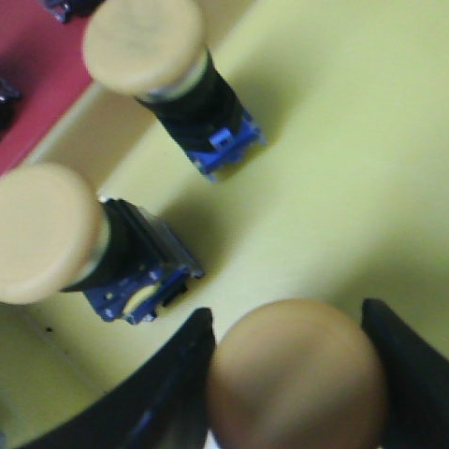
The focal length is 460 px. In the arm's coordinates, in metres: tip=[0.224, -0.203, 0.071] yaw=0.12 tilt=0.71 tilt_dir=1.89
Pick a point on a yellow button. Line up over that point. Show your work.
Yellow button: at (300, 369)
Going straight down, the gripper lands at: (295, 340)
Gap right in the image ≈ 0.005 m
Gap up in the image ≈ -0.007 m
Image right, in the arm's axes = (cos(yaw), sin(yaw)) = (cos(0.12), sin(0.12)) = (0.993, 0.120)
Image up, in the arm's axes = (-sin(yaw), cos(yaw)) = (-0.120, 0.993)
Move = gap right × image right + gap up × image up = 0.005 × (0.993, 0.120) + (-0.007) × (-0.120, 0.993) = (0.006, -0.006) m
New position = tip + move = (0.224, -0.203) + (0.006, -0.006) = (0.230, -0.209) m
Distance to move = √(0.006² + (-0.006)²) = 0.008 m
Lined up before the move (within 0.02 m)? 0.008 < 0.02, so yes
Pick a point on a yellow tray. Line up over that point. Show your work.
Yellow tray: at (417, 158)
Going straight down, the gripper lands at: (295, 340)
Gap right in the image ≈ 0.042 m
Gap up in the image ≈ 0.073 m
Image right, in the arm's axes = (cos(yaw), sin(yaw)) = (cos(0.12), sin(0.12)) = (0.993, 0.120)
Image up, in the arm's axes = (-sin(yaw), cos(yaw)) = (-0.120, 0.993)
Move = gap right × image right + gap up × image up = 0.042 × (0.993, 0.120) + 0.073 × (-0.120, 0.993) = (0.033, 0.078) m
New position = tip + move = (0.224, -0.203) + (0.033, 0.078) = (0.257, -0.125) m
Distance to move = √(0.033² + 0.078²) = 0.085 m
Lined up before the move (within 0.02 m)? 0.085 ≥ 0.02, so no
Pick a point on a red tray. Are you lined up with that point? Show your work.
Red tray: at (29, 62)
Going straight down, the gripper lands at: (295, 340)
Gap right in the image ≈ -0.142 m
Gap up in the image ≈ 0.144 m
Image right, in the arm's axes = (cos(yaw), sin(yaw)) = (cos(0.12), sin(0.12)) = (0.993, 0.120)
Image up, in the arm's axes = (-sin(yaw), cos(yaw)) = (-0.120, 0.993)
Move = gap right × image right + gap up × image up = -0.142 × (0.993, 0.120) + 0.144 × (-0.120, 0.993) = (-0.158, 0.126) m
New position = tip + move = (0.224, -0.203) + (-0.158, 0.126) = (0.066, -0.077) m
Distance to move = √((-0.158)² + 0.126²) = 0.202 m
Lined up (within 0.02 m)? 0.202 ≥ 0.02, so no
